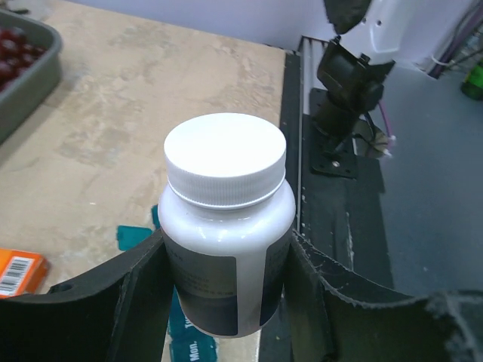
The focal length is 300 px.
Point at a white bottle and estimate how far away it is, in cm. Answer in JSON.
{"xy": [227, 207], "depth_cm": 8.6}
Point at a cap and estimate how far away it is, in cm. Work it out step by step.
Position in the image: (225, 157)
Opposite edges: (166, 161), (284, 161)
Size in pixels = 284 − 166 = 118 px
Real size ≈ 3.5 cm
Distance from the camera = focal length × real size ÷ size in pixels = 300 × 3.5 ÷ 118 = 8.9 cm
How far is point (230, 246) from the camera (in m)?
0.09
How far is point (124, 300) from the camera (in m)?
0.08
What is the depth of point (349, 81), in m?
0.37
